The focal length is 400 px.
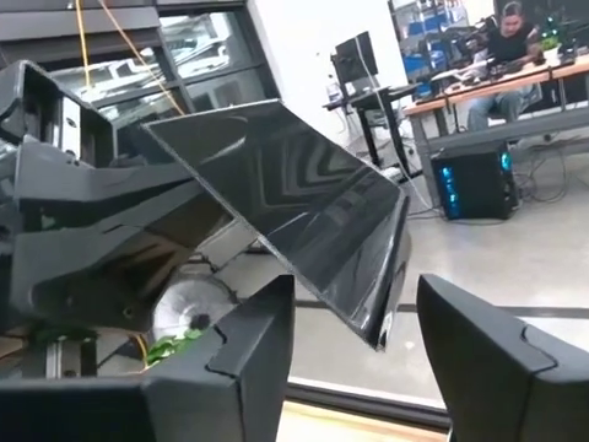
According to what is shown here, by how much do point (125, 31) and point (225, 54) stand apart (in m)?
1.30

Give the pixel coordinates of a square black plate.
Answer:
[292, 203]

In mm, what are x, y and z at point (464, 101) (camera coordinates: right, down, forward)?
(1225, -861, 2766)

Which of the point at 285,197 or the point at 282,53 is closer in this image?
the point at 285,197

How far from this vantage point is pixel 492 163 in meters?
2.45

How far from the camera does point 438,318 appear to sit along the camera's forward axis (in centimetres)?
8.8

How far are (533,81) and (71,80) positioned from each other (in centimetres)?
353.9

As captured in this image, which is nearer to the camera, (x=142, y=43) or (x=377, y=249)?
(x=377, y=249)

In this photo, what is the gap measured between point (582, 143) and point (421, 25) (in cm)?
255.5

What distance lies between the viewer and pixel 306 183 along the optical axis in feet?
0.35

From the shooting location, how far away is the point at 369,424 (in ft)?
1.64

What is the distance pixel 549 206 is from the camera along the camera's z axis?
2.46m

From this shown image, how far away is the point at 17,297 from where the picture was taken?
0.428ft

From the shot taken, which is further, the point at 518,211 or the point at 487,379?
the point at 518,211

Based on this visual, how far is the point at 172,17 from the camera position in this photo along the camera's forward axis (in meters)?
4.30

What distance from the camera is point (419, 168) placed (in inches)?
142.02

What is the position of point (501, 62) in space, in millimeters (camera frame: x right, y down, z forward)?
(1505, -1157, 2766)

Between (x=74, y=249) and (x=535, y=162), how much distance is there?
3273 mm
